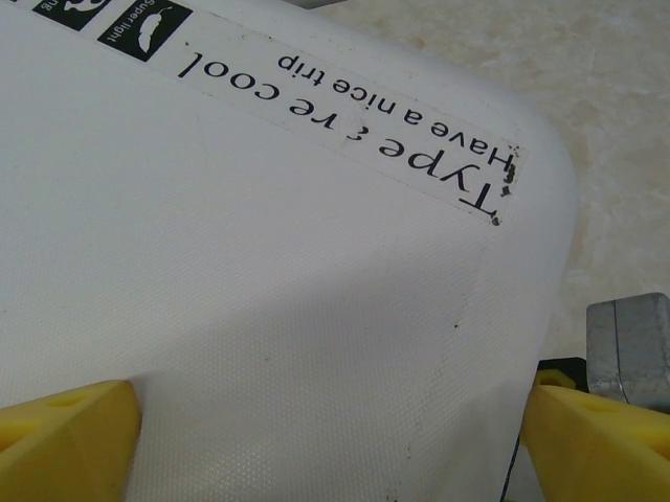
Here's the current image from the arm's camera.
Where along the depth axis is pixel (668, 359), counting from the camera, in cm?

Somewhere near 11.4 cm.

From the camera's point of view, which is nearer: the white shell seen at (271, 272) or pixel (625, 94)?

Looks like the white shell seen at (271, 272).

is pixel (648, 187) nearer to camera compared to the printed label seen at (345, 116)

No

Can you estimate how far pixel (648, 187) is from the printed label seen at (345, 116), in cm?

Estimated: 37.8 cm.

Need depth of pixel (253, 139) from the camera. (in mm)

Close to 121 mm.

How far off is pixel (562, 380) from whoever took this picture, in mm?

Approximately 190 mm.

